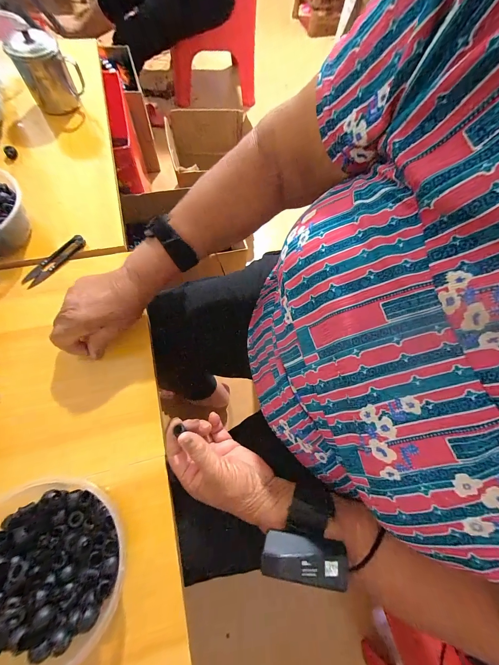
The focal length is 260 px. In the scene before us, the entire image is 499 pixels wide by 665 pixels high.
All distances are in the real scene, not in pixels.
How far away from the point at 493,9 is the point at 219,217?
234 mm

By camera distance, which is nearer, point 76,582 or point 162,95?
point 76,582

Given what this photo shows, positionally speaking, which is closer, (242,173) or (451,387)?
(451,387)

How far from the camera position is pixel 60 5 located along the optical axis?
157.1 centimetres

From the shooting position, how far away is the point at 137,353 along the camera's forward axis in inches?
13.49

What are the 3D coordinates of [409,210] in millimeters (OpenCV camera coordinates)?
(97, -74, 159)

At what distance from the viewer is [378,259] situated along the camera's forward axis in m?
0.170

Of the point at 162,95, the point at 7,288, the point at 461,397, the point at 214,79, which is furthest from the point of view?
the point at 214,79

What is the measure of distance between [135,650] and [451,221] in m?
0.432

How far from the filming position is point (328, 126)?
199 millimetres

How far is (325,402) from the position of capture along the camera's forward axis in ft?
0.697

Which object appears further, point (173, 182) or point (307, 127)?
point (173, 182)

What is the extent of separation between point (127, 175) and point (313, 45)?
1.739 meters

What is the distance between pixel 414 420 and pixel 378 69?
0.219 m

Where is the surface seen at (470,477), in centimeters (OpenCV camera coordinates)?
(12.2, 8.0, 14.4)

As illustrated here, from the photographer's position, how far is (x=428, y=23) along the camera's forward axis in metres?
0.130

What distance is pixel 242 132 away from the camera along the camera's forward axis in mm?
1041

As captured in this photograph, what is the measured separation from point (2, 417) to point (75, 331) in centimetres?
13.8

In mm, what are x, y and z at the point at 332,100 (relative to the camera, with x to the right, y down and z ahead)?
(61, -169, 191)

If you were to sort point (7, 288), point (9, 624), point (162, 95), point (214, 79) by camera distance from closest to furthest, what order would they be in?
point (9, 624)
point (7, 288)
point (162, 95)
point (214, 79)

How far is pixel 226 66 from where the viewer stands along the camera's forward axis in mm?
1512

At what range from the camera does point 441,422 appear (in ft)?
0.500

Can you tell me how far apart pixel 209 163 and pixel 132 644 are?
131.9 cm
